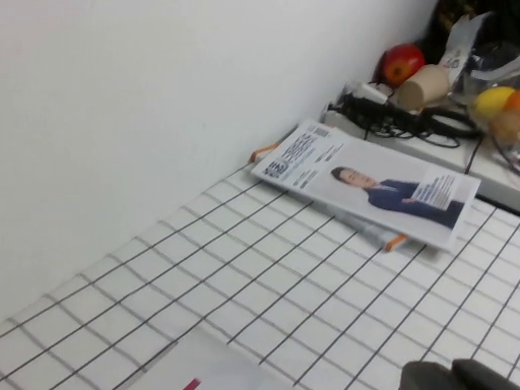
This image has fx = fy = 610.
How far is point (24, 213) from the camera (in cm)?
57.7
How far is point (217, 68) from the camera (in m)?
0.735
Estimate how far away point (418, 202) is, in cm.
89.5
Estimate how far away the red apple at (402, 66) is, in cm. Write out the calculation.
Actual size ~ 6.8 cm
Endpoints: (389, 50), (411, 76)
Size in the image = sqrt((411 - 389)**2 + (76 - 50)**2) = 34 px
Distance from the camera = focal length * actual size / size in the image = 610 * 6.8 / 34 = 122.0 cm
